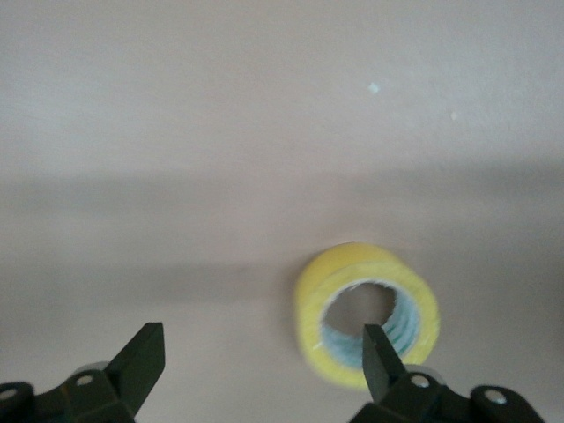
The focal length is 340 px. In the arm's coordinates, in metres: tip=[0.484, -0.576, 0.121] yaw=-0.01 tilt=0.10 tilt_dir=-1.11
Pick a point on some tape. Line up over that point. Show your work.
Tape: at (345, 266)
Where the gripper would land: (265, 260)
Gap right in the picture: about 0.059 m
Gap up in the picture: about 0.008 m
Picture right, in the arm's axes = (cos(yaw), sin(yaw)) = (cos(-0.01), sin(-0.01)) = (1.000, -0.010)
Picture up, in the arm's axes = (-sin(yaw), cos(yaw)) = (0.010, 1.000)
Move = gap right * picture right + gap up * picture up = 0.059 * (1.000, -0.010) + 0.008 * (0.010, 1.000) = (0.059, 0.007) m
New position = tip + move = (0.484, -0.576) + (0.059, 0.007) = (0.543, -0.569) m
Length of the move = sqrt(0.059^2 + 0.007^2) = 0.059 m
Lined up before moving (within 0.02 m)? 0.059 >= 0.02, so no
